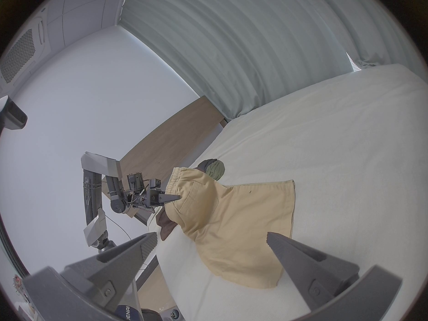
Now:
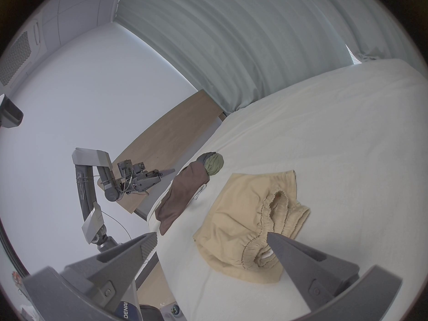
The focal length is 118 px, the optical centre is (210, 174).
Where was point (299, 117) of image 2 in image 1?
[298, 126]
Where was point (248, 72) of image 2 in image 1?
[249, 79]
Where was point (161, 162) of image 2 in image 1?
[162, 168]
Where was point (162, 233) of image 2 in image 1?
[163, 239]
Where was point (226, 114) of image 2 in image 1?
[227, 120]
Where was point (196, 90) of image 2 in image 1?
[198, 96]
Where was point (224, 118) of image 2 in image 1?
[225, 124]
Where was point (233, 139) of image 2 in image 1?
[234, 146]
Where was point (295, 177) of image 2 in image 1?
[294, 187]
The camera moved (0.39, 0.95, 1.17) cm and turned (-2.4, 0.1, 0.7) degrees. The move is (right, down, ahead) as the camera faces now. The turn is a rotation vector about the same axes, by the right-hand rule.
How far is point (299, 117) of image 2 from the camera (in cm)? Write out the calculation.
Same point in image 1: (298, 126)
Lens distortion: too large to triangulate
Depth by eye: about 38.7 cm
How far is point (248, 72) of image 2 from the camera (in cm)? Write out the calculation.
Same point in image 1: (249, 79)
Lens distortion: too large to triangulate
Depth by eye: about 86.9 cm
